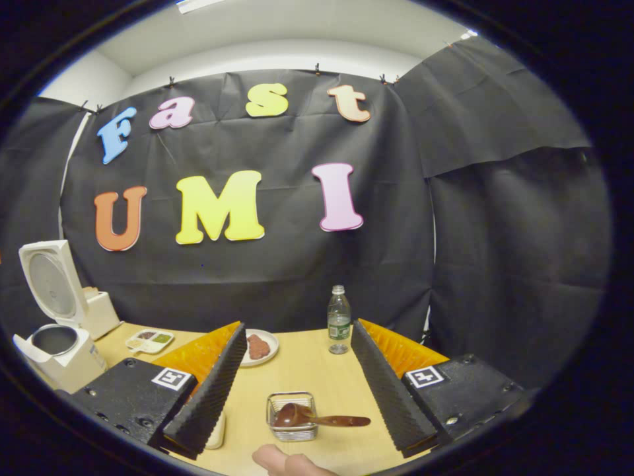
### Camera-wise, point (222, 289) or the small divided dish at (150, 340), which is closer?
small divided dish at (150, 340)

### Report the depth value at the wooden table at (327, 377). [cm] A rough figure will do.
40

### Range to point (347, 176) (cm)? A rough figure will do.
80

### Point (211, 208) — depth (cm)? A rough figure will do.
72

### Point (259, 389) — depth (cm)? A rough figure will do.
34

